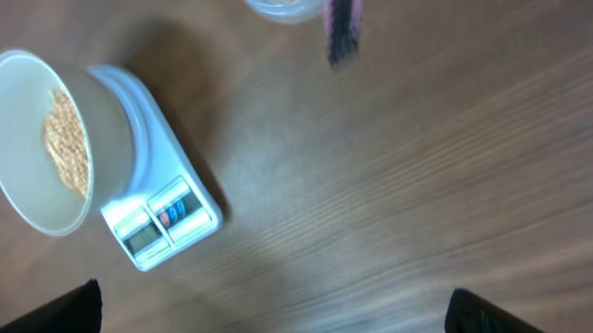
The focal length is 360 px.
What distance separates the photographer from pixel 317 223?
1.047 ft

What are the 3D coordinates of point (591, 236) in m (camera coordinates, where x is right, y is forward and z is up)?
(0.188, 0.238, -0.045)

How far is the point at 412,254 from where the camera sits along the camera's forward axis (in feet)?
0.948

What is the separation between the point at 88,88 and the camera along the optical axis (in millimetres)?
300

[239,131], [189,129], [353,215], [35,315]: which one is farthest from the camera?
[189,129]

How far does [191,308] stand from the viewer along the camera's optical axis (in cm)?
41.3

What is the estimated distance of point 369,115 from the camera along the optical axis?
282 millimetres

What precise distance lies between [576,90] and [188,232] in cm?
33.7

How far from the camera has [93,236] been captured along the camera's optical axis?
1.538 ft

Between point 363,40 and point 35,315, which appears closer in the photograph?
point 35,315

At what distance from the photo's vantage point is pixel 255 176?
33.7cm

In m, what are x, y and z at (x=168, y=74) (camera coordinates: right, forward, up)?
(-0.130, 0.357, 0.094)

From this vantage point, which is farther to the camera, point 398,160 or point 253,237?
point 253,237

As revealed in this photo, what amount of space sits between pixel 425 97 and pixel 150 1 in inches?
10.90

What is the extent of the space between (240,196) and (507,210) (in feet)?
0.729

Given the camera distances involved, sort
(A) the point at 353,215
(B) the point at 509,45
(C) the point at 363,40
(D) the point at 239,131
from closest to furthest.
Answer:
(B) the point at 509,45 < (C) the point at 363,40 < (A) the point at 353,215 < (D) the point at 239,131

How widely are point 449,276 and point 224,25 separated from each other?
0.281m

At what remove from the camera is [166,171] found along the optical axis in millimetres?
355

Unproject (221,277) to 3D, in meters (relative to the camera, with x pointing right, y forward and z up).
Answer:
(-0.082, 0.382, -0.120)

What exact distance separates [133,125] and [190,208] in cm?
10.0

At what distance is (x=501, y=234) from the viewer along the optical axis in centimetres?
25.9

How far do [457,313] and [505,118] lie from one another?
0.194 m

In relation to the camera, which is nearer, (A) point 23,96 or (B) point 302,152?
(B) point 302,152
